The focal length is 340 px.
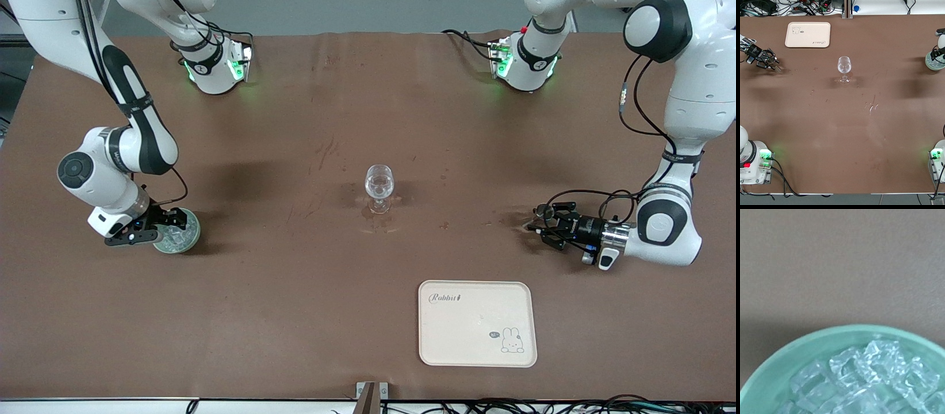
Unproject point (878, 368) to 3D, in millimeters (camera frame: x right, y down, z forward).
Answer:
(19, 30, 177)

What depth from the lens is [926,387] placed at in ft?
0.569

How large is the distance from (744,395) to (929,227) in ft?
0.452

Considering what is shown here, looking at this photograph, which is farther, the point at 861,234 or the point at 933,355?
the point at 861,234

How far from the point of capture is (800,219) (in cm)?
21.4

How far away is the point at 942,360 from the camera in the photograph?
0.507 ft

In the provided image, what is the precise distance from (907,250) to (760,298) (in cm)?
9.3

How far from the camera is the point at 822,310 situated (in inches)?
8.32

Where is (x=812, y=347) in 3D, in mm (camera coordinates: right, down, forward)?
(-14, 18, 170)

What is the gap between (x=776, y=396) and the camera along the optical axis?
185mm

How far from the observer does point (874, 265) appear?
0.207 m

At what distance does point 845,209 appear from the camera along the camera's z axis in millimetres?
211

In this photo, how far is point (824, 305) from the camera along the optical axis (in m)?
0.211

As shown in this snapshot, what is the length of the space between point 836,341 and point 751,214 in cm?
10.0

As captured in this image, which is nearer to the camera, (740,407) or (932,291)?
(740,407)

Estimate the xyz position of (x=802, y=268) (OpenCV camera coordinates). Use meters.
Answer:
(-0.023, -0.025, 0.214)

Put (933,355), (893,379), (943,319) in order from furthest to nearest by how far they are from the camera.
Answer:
1. (943,319)
2. (893,379)
3. (933,355)

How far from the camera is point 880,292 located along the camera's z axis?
0.206m

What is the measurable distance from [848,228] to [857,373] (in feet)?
0.286

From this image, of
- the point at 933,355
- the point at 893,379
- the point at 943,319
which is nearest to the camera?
the point at 933,355

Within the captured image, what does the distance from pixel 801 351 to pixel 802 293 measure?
0.053m

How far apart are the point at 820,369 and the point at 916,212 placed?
108mm
